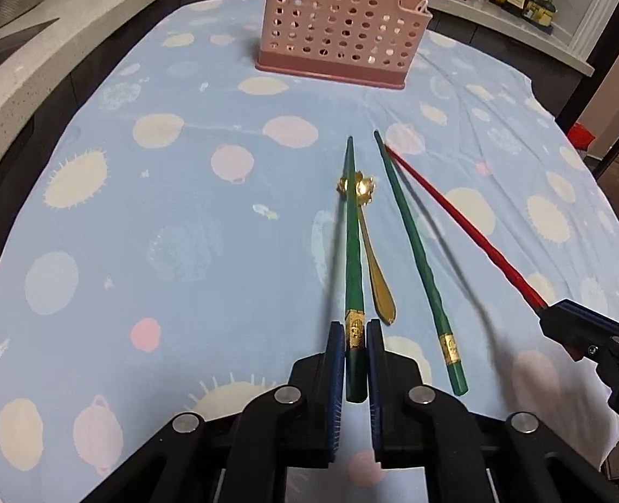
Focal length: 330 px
Operator: Is the distance from the camera to the spot at (507, 399) greater than the distance to the spot at (505, 15)? Answer in JSON.
Robot: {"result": false}
Operator: between the spot at (384, 265) and the spot at (424, 165) which is further from camera
Answer in JSON.
Robot: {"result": "spot at (424, 165)"}
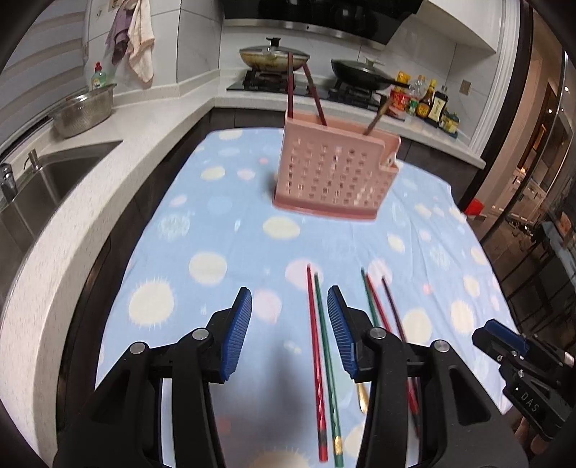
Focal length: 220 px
Operator: Is the distance from the camera to the spot at (188, 147) greater than the distance to the spot at (350, 118)? Answer in JSON.
Robot: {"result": false}
Operator: between the spot at (305, 343) and the spot at (431, 234) which is further from camera
Answer in JSON.
Robot: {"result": "spot at (431, 234)"}
